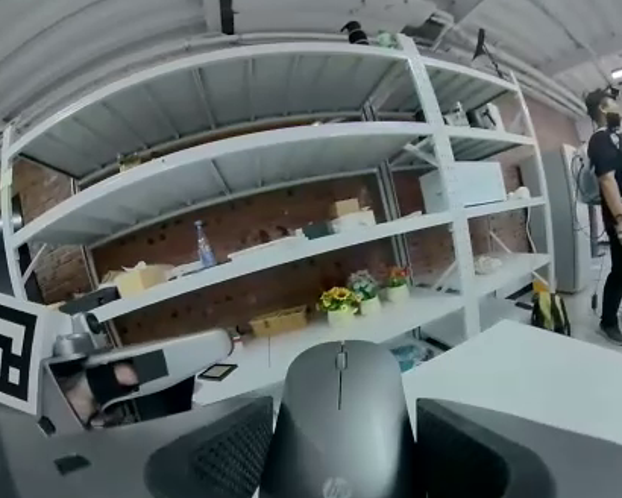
Prompt: How do the spot at (201, 301) and the spot at (436, 269) compare, which is closer to the camera?
Response: spot at (201, 301)

Prompt: How do the spot at (454, 395) and the spot at (499, 213) compare, which is closer to the camera?
Response: spot at (454, 395)

Prompt: How do the spot at (304, 307) and the spot at (463, 260) compare, which is closer to the camera?
Response: spot at (463, 260)

Prompt: Can you tell how far the spot at (401, 138) is from the camera, in m? Digits only.
Response: 1.00

